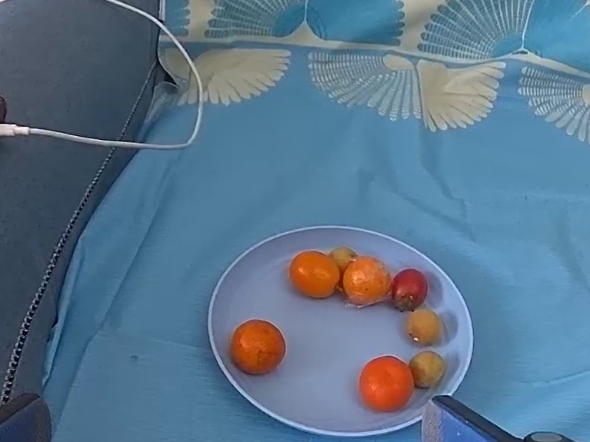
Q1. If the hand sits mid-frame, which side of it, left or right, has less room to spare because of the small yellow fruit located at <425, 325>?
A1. right

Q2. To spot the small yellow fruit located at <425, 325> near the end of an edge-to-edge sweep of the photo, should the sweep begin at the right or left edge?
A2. left

